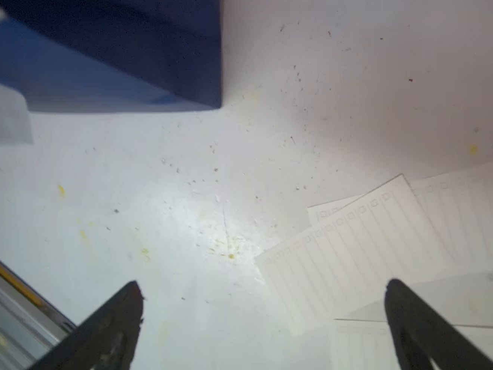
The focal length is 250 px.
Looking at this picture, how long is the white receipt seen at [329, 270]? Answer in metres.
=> 0.139 metres
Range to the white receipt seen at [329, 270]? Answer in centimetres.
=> 21.1 centimetres
